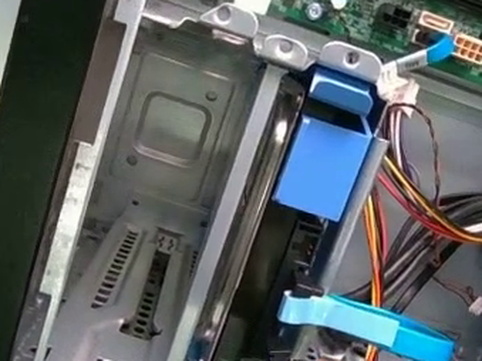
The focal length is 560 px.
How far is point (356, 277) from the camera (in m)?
0.34
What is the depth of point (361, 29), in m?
0.29
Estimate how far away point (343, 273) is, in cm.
33.9
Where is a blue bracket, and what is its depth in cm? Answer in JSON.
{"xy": [383, 329], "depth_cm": 16.7}
